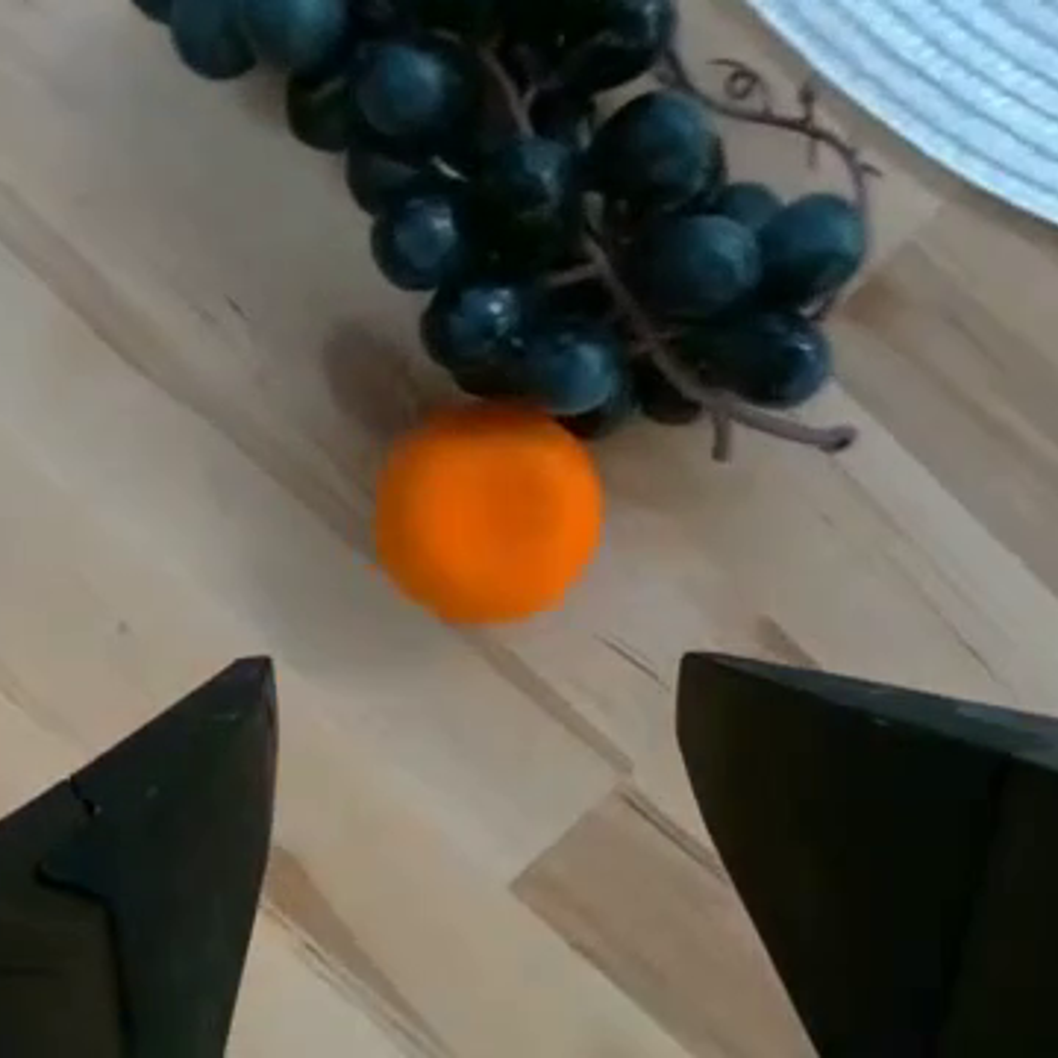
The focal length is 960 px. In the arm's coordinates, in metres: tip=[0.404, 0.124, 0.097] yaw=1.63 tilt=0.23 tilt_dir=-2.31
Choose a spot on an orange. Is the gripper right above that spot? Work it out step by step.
Orange: at (489, 498)
Where the gripper would land: (512, 567)
Offset right in the image ~ -0.004 m
Offset up in the image ~ 0.012 m
Image right, in the arm's axes = (cos(yaw), sin(yaw)) = (cos(1.63), sin(1.63)) = (-0.059, 0.998)
Image up, in the arm's axes = (-sin(yaw), cos(yaw)) = (-0.998, -0.059)
Move = offset right * image right + offset up * image up = -0.004 * (-0.059, 0.998) + 0.012 * (-0.998, -0.059) = (-0.012, -0.005) m
Goal = tip + move = (0.404, 0.124) + (-0.012, -0.005) = (0.392, 0.119) m
Distance to move = sqrt((-0.012)**2 + (-0.005)**2) = 0.013 m
Lined up (within 0.02 m)? 0.013 < 0.02, so yes
